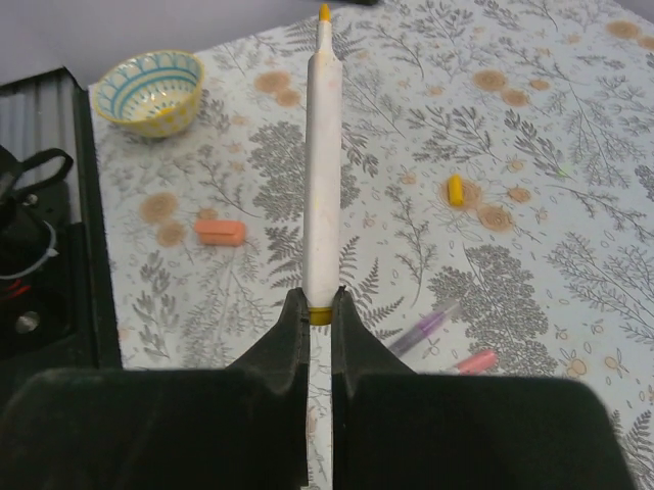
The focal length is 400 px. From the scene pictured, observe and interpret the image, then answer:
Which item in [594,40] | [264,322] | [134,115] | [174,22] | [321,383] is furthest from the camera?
[174,22]

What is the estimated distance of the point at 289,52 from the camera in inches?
21.14

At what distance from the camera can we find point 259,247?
374 mm

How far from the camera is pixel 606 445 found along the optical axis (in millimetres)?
31

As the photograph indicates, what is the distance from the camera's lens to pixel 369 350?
0.295 feet

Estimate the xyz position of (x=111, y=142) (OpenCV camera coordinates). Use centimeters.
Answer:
(-25.5, -12.7, 47.0)

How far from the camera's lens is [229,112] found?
0.481 meters

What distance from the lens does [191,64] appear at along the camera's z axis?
1.498 feet

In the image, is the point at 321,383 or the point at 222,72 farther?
the point at 222,72

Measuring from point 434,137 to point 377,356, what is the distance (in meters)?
0.388

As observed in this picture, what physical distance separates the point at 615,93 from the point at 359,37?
31.8 centimetres

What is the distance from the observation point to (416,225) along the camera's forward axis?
1.223 feet

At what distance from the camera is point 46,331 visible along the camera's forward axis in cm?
34.1

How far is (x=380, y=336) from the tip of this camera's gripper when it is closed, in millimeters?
183

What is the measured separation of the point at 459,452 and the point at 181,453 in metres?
0.021

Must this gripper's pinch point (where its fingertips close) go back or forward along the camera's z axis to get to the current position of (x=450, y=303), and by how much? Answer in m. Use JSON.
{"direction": "forward", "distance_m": 0.172}

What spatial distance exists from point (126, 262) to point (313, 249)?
30.7cm

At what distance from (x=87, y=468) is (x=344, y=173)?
0.397 metres

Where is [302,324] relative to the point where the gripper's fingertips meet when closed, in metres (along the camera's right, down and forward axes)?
(-0.005, 0.001, -0.041)

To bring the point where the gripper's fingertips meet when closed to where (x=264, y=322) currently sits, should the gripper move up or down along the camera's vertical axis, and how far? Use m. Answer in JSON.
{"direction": "down", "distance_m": 0.041}

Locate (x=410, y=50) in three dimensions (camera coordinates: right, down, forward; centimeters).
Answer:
(10.8, -25.9, 51.8)

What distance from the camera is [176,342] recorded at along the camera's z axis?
1.086 ft

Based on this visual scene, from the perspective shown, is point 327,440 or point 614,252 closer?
point 327,440

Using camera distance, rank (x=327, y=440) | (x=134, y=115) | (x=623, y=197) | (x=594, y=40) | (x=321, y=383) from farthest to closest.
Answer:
(x=594, y=40)
(x=134, y=115)
(x=623, y=197)
(x=321, y=383)
(x=327, y=440)

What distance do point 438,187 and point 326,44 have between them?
10.96 inches

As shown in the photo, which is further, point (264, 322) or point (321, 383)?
point (264, 322)

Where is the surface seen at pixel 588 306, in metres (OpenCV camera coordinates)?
(0.209, 0.046, 0.318)
